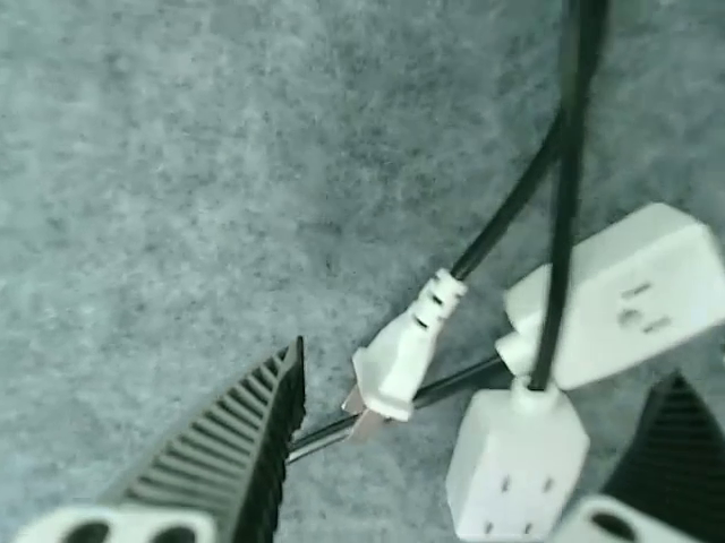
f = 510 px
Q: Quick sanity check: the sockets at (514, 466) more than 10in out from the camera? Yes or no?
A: No
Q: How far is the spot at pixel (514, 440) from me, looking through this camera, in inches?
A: Roughly 5.7in
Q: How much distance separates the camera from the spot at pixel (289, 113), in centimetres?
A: Roughly 13.1cm
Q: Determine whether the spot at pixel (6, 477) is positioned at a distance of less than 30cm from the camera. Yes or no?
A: Yes
